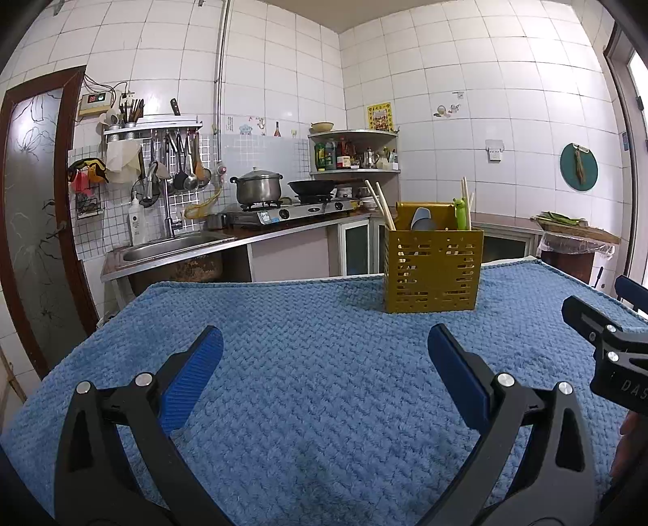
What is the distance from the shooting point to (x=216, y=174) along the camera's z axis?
4.512ft

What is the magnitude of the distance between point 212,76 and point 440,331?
71.93 inches

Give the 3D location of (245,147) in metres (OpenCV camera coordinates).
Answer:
(-0.526, -0.744, 1.516)

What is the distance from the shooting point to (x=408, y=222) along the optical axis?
40.7cm

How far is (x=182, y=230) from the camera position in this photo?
126.2 cm

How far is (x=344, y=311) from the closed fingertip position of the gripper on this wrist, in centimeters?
27.1

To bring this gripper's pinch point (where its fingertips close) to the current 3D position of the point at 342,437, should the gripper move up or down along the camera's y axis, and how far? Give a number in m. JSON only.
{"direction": "down", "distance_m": 0.115}

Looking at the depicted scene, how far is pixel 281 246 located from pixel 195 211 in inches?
22.68

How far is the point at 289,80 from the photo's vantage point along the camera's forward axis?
164.5 centimetres

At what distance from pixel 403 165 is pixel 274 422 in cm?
212.2

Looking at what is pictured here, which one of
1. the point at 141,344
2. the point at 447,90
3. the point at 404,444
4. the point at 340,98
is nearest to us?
the point at 404,444

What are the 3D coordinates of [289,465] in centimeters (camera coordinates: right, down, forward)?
(-2.6, 16.0, 14.2)

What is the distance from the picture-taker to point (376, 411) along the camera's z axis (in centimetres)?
19.5

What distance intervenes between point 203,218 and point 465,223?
4.582 feet

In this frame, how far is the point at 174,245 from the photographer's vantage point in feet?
3.31

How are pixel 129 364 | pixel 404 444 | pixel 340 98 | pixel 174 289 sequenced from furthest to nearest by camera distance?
pixel 340 98 > pixel 174 289 > pixel 129 364 > pixel 404 444

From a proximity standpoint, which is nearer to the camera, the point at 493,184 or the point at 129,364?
the point at 129,364

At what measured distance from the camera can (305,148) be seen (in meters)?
1.91

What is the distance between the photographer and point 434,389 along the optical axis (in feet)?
0.69

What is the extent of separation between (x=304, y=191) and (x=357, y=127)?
113.0 cm

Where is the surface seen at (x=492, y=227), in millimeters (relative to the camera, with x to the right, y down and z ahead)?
(898, -165, 1106)

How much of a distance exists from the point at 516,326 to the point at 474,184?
5.538 ft

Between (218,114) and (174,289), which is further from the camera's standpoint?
(218,114)

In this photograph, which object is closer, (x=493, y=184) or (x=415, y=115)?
(x=493, y=184)

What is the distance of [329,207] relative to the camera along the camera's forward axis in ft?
4.77

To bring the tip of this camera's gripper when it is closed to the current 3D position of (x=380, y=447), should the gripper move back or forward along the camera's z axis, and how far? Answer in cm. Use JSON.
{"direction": "forward", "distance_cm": 2.5}

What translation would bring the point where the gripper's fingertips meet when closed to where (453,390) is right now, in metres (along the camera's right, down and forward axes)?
(0.050, 0.016, -0.053)
